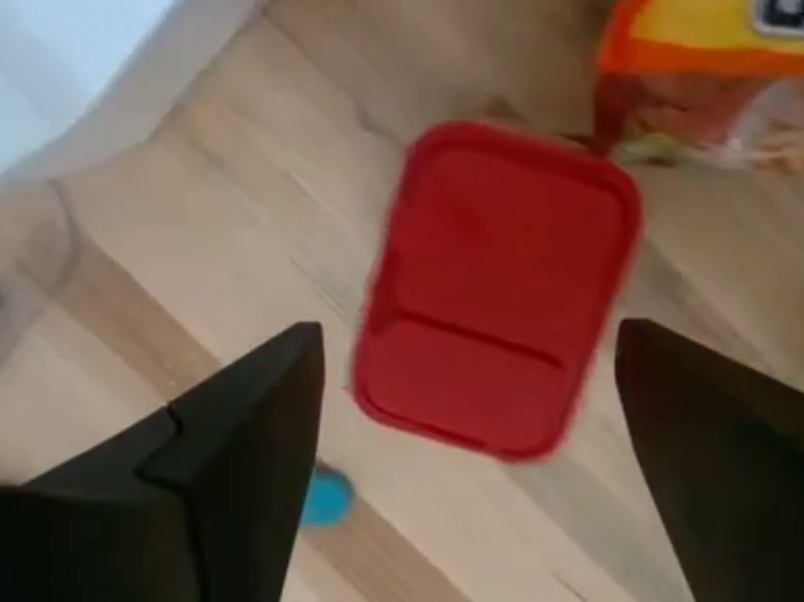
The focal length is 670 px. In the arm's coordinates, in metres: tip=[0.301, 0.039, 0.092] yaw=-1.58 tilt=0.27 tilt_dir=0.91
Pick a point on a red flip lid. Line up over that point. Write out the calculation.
Red flip lid: pixel (514, 221)
Going straight down, the gripper lands at: (497, 310)
Error right in the picture: about 0.003 m
Error up in the picture: about 0.018 m
Picture right, in the arm's axes = (cos(yaw), sin(yaw)) = (cos(-1.58), sin(-1.58)) = (-0.009, -1.000)
Picture up, in the arm's axes = (-sin(yaw), cos(yaw)) = (1.000, -0.009)
Move = error right * picture right + error up * picture up = 0.003 * (-0.009, -1.000) + 0.018 * (1.000, -0.009) = (0.018, -0.003) m
New position = tip + move = (0.301, 0.039) + (0.018, -0.003) = (0.319, 0.036) m
Distance to move = sqrt(0.018^2 + (-0.003)^2) = 0.018 m
Lined up before moving (within 0.02 m)? 0.018 < 0.02, so yes
